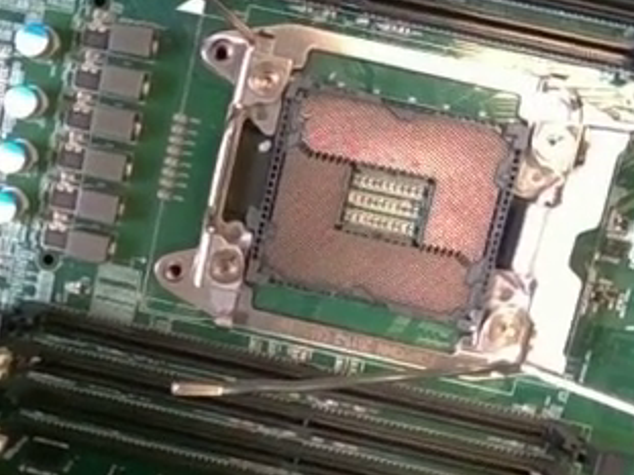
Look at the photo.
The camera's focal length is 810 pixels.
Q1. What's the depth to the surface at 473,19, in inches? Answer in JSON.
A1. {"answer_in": 7.7}

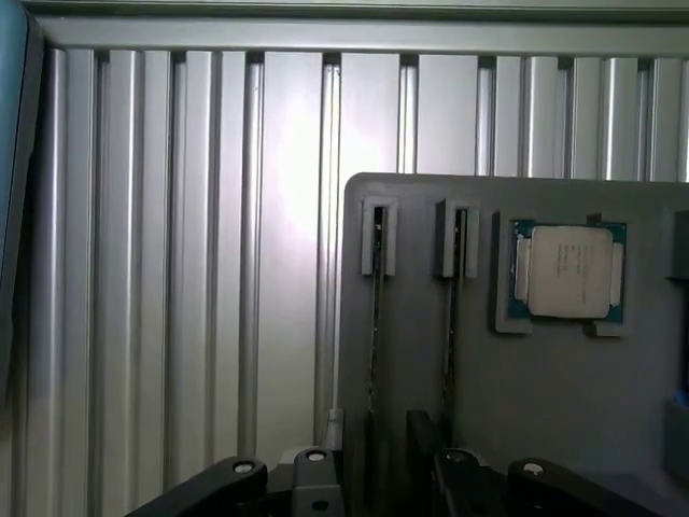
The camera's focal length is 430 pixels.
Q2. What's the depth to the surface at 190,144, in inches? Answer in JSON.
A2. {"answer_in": 8.6}

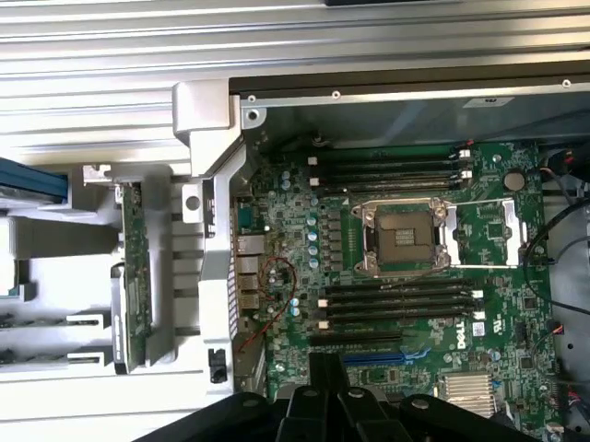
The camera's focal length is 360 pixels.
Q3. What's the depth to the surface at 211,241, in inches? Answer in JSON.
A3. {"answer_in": 8.9}

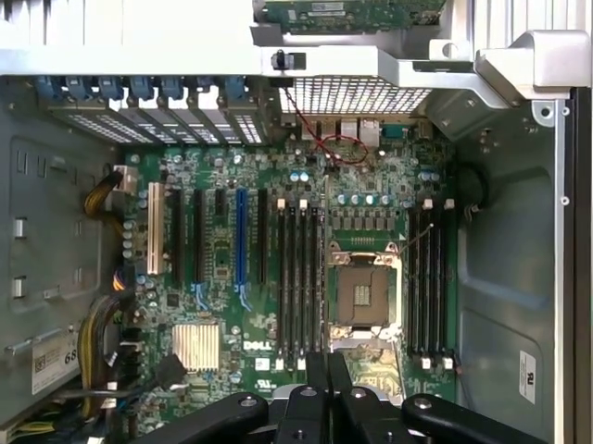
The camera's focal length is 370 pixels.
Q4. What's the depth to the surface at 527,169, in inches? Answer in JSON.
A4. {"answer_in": 9.2}

